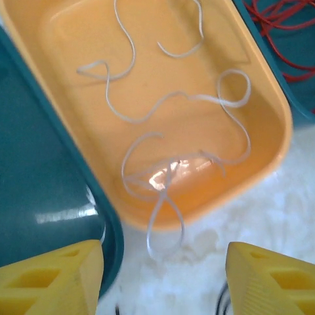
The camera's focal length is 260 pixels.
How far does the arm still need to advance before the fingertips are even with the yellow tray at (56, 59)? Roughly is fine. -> about 19 centimeters
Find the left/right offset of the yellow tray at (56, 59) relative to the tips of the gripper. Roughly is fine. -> 10 centimeters left
